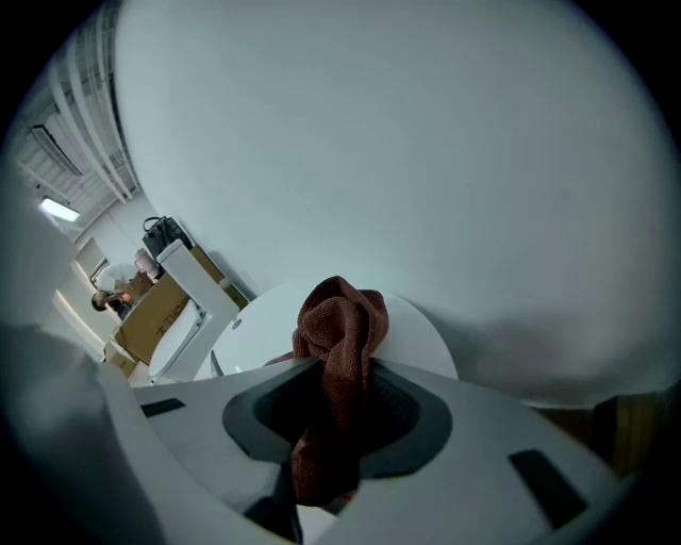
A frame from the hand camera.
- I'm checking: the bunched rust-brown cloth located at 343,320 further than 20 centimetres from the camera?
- no
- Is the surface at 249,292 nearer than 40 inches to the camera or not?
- yes
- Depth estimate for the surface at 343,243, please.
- Approximately 0.188 metres.
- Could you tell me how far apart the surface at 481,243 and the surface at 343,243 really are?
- Around 0.139 metres, point to point.
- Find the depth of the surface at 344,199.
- It's roughly 0.146 metres from the lens.
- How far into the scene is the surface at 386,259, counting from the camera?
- 0.170 metres, roughly.
